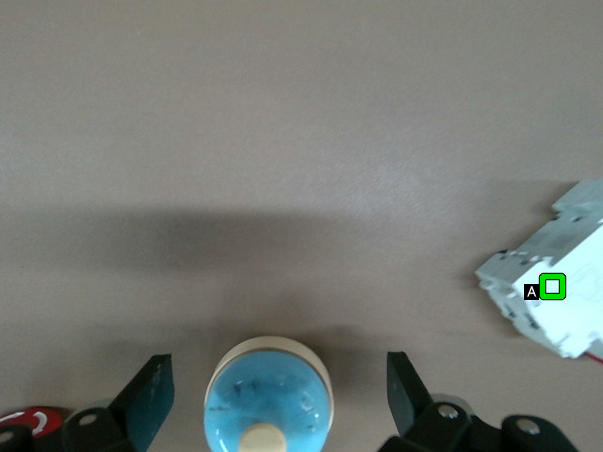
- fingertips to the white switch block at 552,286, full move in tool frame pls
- 11.5 cm to the right, 3.6 cm up and 0.9 cm back.
